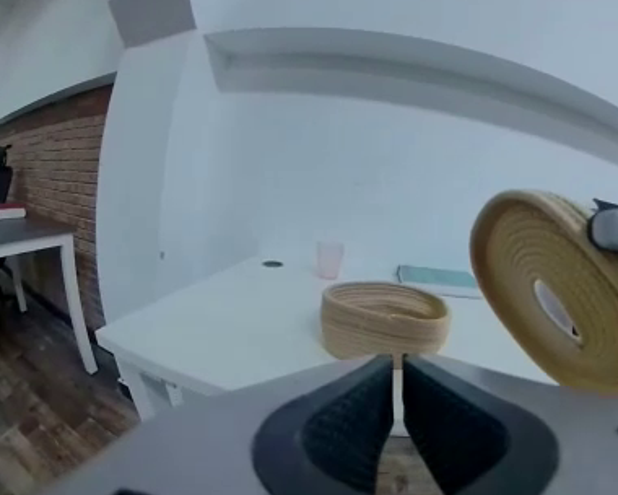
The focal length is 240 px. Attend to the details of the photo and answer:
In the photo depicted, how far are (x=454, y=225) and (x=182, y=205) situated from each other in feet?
2.997

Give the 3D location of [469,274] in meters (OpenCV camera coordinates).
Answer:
(0.519, 0.099, 0.691)

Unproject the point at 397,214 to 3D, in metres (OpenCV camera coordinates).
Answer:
(0.280, -0.108, 0.749)

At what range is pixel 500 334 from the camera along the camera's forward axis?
15.20 inches

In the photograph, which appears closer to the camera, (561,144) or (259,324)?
(259,324)

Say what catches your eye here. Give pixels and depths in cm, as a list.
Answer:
- box (384,318): 31.0 cm
- lid (565,290): 12.4 cm

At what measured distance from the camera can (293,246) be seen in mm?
872

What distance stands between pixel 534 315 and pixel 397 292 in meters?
0.257

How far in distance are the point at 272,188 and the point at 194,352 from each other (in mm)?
610

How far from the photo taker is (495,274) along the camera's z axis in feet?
0.653

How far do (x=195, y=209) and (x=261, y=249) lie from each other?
27.8 centimetres

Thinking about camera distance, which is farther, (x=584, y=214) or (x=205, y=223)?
(x=205, y=223)

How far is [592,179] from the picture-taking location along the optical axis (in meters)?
0.490

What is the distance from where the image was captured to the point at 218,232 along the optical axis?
0.948 meters

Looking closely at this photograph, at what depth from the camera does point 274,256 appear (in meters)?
0.885

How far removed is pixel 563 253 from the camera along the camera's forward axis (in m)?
0.117

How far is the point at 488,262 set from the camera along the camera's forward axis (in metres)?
0.200

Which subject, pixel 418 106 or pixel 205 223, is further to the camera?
pixel 205 223
